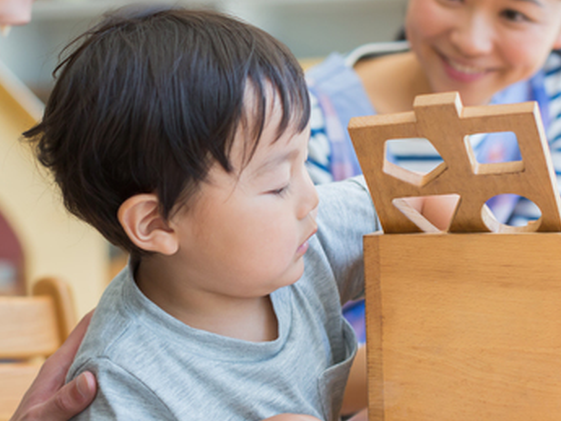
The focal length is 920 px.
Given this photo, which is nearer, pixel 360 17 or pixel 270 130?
pixel 270 130

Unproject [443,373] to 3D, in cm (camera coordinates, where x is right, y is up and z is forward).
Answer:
(12, -12, 70)

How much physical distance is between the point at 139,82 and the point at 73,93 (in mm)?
61

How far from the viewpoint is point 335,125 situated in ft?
3.99

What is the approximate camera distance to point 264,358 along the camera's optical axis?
76cm

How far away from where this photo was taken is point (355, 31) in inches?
116

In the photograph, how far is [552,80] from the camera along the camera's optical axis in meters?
1.38

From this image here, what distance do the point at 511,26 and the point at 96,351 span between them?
2.45ft

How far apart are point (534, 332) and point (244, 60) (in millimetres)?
305

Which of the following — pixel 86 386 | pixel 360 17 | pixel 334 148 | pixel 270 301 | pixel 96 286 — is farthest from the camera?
pixel 360 17

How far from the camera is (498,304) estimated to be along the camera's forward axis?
67cm

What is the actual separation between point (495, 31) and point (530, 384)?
646mm

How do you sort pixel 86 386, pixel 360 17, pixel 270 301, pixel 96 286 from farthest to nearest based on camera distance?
pixel 360 17
pixel 96 286
pixel 270 301
pixel 86 386

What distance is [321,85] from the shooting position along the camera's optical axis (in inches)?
50.0

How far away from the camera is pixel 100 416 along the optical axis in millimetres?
676

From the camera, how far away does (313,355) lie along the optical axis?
81cm

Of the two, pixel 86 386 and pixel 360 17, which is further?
pixel 360 17

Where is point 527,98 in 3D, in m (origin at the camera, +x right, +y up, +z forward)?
(0.37, 0.17, 1.37)

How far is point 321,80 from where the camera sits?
128 centimetres

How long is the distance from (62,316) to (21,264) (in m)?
1.34

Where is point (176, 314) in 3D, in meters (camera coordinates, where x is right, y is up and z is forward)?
(-0.09, -0.09, 0.78)

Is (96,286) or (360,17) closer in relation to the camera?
(96,286)

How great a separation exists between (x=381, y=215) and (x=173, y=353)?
0.19 metres
